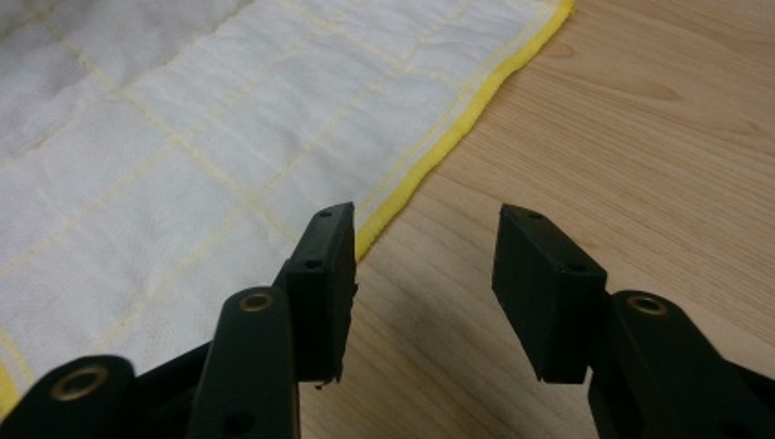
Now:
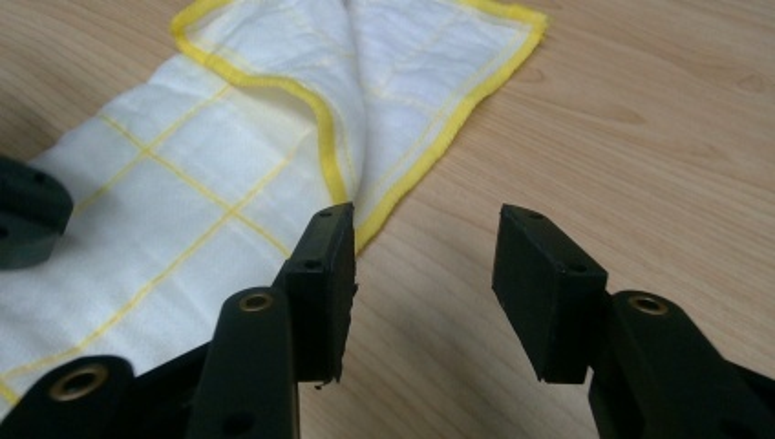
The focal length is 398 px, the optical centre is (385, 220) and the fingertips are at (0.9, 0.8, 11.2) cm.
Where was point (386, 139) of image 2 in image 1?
[411, 114]
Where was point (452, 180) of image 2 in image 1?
[479, 156]
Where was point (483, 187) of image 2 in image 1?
[511, 164]
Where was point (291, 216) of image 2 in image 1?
[315, 195]
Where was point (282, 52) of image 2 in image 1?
[303, 25]
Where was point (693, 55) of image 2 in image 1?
[732, 30]
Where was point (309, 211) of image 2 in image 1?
[334, 187]
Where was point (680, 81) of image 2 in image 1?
[719, 57]
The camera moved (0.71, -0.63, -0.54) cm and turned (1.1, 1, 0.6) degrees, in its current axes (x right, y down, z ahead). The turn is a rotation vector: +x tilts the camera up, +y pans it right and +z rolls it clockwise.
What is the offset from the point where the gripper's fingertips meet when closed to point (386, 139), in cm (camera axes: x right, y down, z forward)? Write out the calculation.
In image 1: (411, 114)
Lens distortion: small
Corrected for the turn = (411, 114) rotated by (-1.1, -1, -0.6) degrees = (403, 122)
Parallax in x = 403 - 386 = 17 px
Pixels from centre = 403 - 385 = 18 px
Depth = (focal length * move right - pixels from centre * move ahead) / parallax = (398 * 0.71 - 18 * (-0.54)) / 17 = (282.58 - (-9.72)) / 17 = 292.3 / 17 = 17.2 cm
Right of the camera = (x - centre x) * depth / focal length = (386 - 385) * 17.2 / 398 = 0.0 cm
Down from the camera = (y - centre y) * depth / focal length = (139 - 220) * 17.2 / 398 = -3.5 cm
From the fingertips = (right, down, depth) - fingertips = (0.0, -3.5, 17.2) - (0.9, 0.8, 11.2) = (-0.9, -4.3, 6.0) cm
Between the fingers? no
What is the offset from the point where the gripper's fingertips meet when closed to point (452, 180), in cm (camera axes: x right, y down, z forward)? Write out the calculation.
In image 1: (479, 156)
Lens distortion: small
Corrected for the turn = (479, 156) rotated by (-1.1, -1, -0.6) degrees = (471, 163)
Parallax in x = 471 - 452 = 19 px
Pixels from centre = 471 - 385 = 86 px
Depth = (focal length * move right - pixels from centre * move ahead) / parallax = (398 * 0.71 - 86 * (-0.54)) / 19 = (282.58 - (-46.44)) / 19 = 329.02 / 19 = 17.3 cm
Right of the camera = (x - centre x) * depth / focal length = (452 - 385) * 17.3 / 398 = 2.9 cm
Down from the camera = (y - centre y) * depth / focal length = (180 - 220) * 17.3 / 398 = -1.7 cm
From the fingertips = (right, down, depth) - fingertips = (2.9, -1.7, 17.3) - (0.9, 0.8, 11.2) = (2.0, -2.5, 6.1) cm
Between the fingers? no
